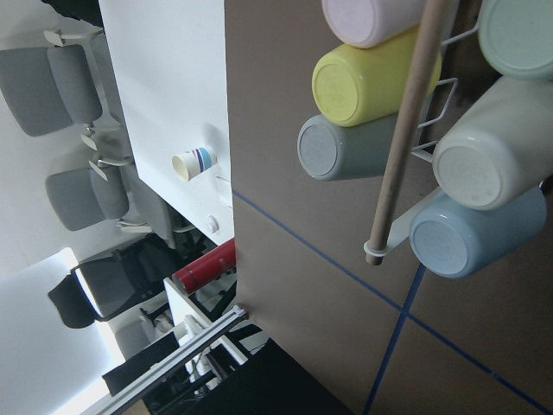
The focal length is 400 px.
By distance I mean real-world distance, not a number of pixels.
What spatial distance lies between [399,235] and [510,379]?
33.2 centimetres

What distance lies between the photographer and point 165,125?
3.747 feet

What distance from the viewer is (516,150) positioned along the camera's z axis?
232 mm

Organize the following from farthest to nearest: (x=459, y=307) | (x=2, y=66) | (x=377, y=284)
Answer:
(x=2, y=66), (x=377, y=284), (x=459, y=307)

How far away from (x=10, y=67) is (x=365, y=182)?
6.976 ft

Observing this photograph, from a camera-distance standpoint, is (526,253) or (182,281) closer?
(526,253)

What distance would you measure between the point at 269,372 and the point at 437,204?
0.866m

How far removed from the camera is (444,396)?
0.619 meters

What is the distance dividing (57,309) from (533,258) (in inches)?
125.43

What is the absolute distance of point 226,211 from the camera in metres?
1.094

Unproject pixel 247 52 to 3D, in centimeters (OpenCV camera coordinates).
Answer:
(-4.4, -23.3, 59.5)

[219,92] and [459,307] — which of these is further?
[219,92]

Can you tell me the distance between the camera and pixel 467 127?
0.815 ft

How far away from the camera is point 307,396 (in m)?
0.980

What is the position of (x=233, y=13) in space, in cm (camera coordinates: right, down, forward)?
(-6.2, -28.4, 58.0)

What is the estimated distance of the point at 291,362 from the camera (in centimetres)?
104.9

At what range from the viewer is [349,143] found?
331mm

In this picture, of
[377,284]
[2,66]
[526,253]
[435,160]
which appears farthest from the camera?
[2,66]

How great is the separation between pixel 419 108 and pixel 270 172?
45.3 cm

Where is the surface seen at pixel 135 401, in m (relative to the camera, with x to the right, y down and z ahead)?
(-0.308, 0.417, 0.873)

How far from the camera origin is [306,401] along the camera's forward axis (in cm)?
97.1

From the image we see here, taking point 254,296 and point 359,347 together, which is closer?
point 359,347

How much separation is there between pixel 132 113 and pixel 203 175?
1.215 ft
